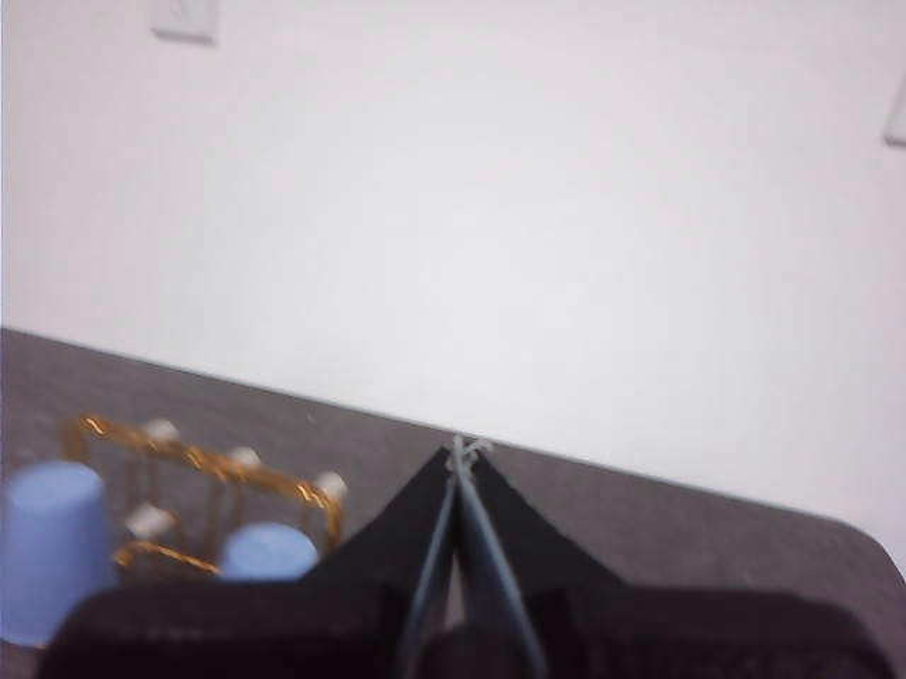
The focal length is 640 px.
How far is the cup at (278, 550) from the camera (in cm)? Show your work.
Actual span: about 5.9 cm
Opposite edges: (222, 550), (316, 550)
Span in the image = 316 - 222 = 94 px
Depth = focal length * actual span / span in the image = 640 * 5.9 / 94 = 40.2 cm
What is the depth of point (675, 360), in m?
0.814
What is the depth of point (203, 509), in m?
0.672
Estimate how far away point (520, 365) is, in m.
0.858
